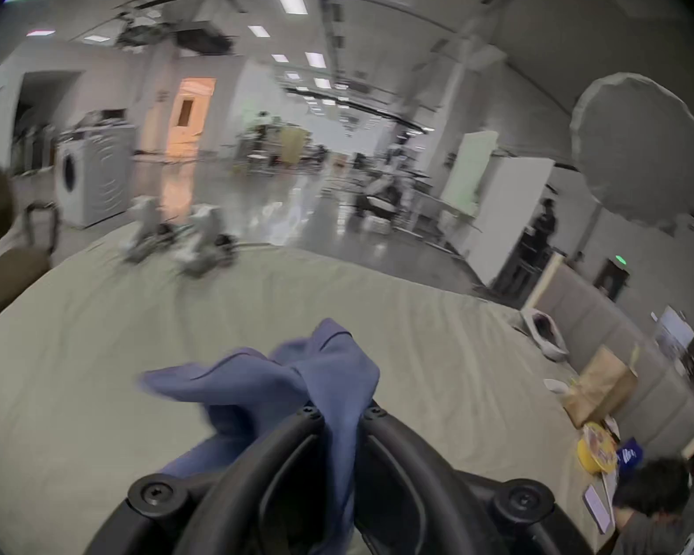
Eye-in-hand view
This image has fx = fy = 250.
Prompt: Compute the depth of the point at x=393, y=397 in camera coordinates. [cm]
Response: About 47.1 centimeters.

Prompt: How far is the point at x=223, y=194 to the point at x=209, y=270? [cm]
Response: About 333.6 centimeters.

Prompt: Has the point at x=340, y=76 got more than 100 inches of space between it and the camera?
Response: Yes.

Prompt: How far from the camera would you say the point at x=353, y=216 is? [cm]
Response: About 406.8 centimeters.

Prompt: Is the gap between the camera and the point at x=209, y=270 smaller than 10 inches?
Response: No.

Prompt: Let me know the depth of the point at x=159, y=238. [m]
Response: About 0.675 meters.

